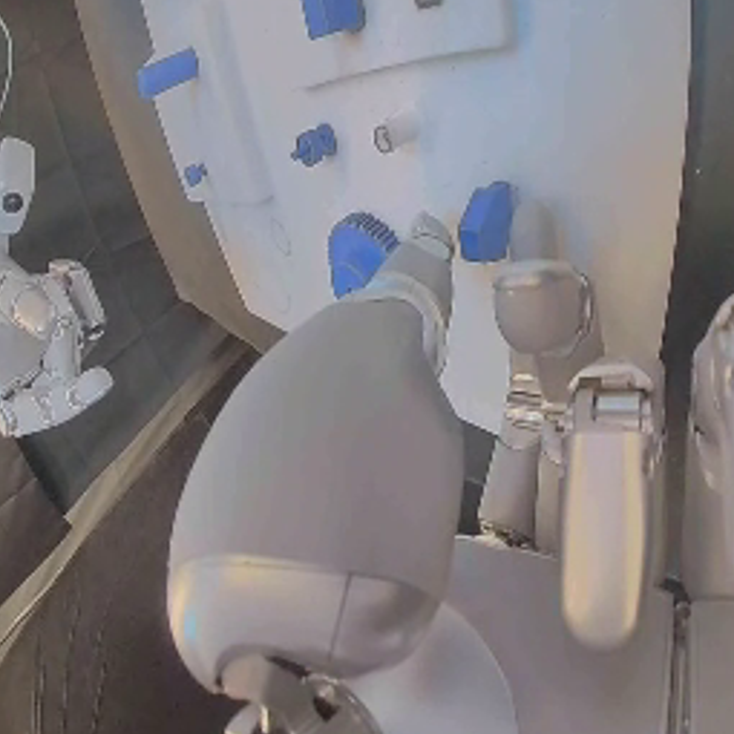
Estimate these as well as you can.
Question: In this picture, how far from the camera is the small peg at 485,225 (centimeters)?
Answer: Approximately 12.0 cm.

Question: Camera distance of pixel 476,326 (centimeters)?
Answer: Estimated at 18.1 cm.

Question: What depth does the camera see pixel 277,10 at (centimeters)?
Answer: Its depth is about 16.0 cm.

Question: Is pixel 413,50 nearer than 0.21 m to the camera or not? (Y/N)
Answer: Y

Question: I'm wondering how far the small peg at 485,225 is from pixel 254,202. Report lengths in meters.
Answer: My estimate is 0.186 m.

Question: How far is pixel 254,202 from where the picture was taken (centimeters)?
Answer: The camera is 25.6 cm from pixel 254,202.

